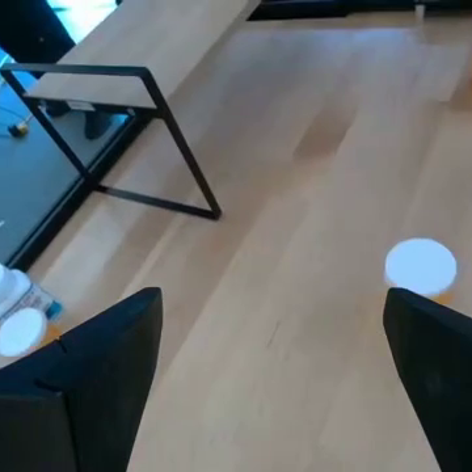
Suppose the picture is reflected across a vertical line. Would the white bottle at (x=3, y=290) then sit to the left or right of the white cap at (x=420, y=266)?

right

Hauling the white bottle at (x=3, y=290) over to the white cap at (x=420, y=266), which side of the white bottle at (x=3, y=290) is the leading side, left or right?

right

